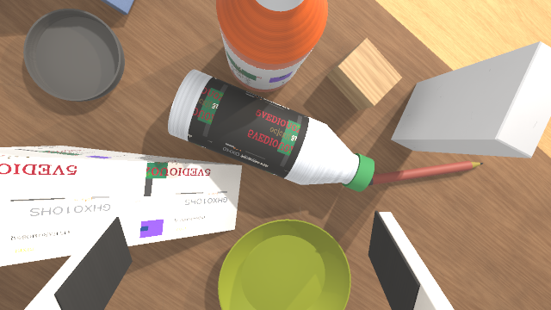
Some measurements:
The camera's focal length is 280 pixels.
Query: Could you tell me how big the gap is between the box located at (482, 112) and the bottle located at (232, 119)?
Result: 35 millimeters
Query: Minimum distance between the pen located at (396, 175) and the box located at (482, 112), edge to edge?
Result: 17 millimeters
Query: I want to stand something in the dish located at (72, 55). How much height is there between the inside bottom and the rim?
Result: 9 millimeters
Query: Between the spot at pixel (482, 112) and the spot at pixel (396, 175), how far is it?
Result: 100 millimeters
